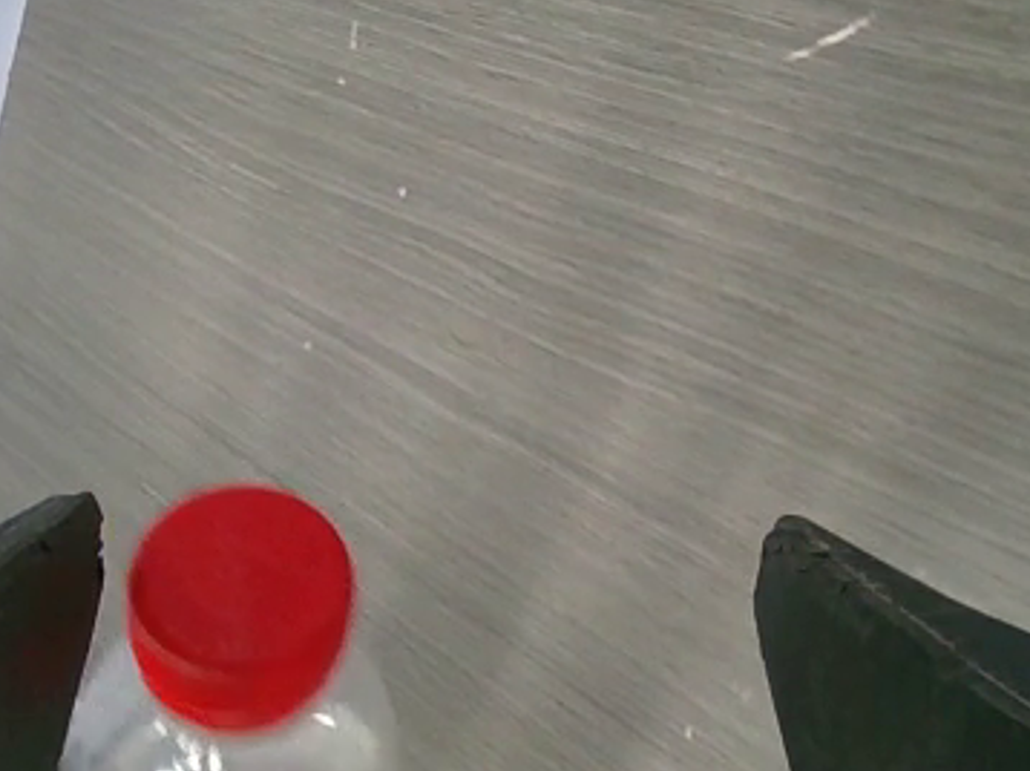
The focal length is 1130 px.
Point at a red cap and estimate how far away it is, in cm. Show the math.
Position in the image: (243, 573)
Edges: (241, 487), (241, 729)
Apparent size = 729 - 487 = 242 px
Real size: about 3.3 cm
Distance from the camera = focal length * real size / apparent size = 1130 * 3.3 / 242 = 15.4 cm
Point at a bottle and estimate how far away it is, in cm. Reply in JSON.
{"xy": [228, 769], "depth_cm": 18.5}
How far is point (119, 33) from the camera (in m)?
0.521
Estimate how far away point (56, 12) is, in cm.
55.7
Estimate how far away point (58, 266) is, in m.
0.553
